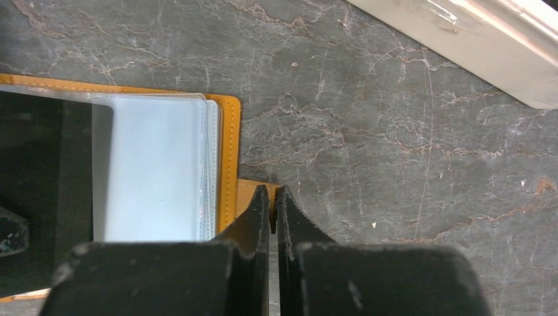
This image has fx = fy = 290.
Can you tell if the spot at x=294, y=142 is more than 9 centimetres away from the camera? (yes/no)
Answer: Yes.
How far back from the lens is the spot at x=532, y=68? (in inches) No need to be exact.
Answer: 6
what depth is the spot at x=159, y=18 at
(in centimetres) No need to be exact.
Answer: 14
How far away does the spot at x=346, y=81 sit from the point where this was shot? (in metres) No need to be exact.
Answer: 0.17
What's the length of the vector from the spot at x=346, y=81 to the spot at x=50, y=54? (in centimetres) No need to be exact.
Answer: 15
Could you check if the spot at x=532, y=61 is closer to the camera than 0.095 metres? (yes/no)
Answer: No.
